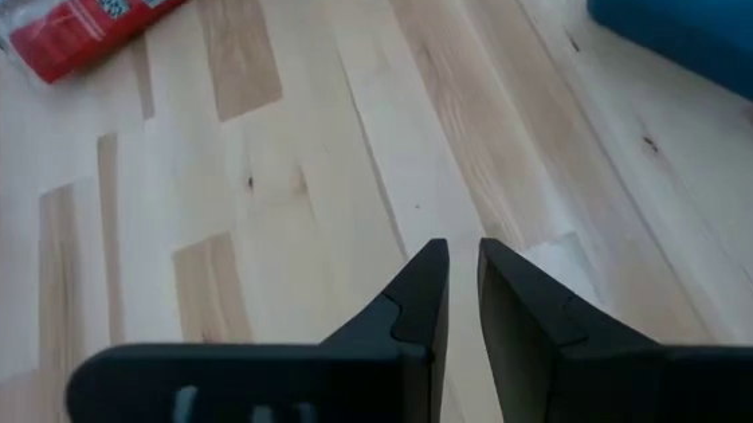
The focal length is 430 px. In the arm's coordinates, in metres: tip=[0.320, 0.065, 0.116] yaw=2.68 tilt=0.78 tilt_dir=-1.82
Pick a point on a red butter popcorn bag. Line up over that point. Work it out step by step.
Red butter popcorn bag: at (61, 22)
Where the gripper would land: (490, 310)
Offset right in the image: about -0.288 m
Offset up in the image: about 0.197 m
Image right, in the arm's axes = (cos(yaw), sin(yaw)) = (cos(2.68), sin(2.68)) = (-0.895, 0.445)
Image up, in the arm's axes = (-sin(yaw), cos(yaw)) = (-0.445, -0.895)
Move = offset right * image right + offset up * image up = -0.288 * (-0.895, 0.445) + 0.197 * (-0.445, -0.895) = (0.170, -0.304) m
Goal = tip + move = (0.320, 0.065) + (0.170, -0.304) = (0.490, -0.239) m
Distance to move = sqrt(0.170^2 + (-0.304)^2) = 0.348 m
Lined up already (within 0.02 m)? 0.348 >= 0.02, so no
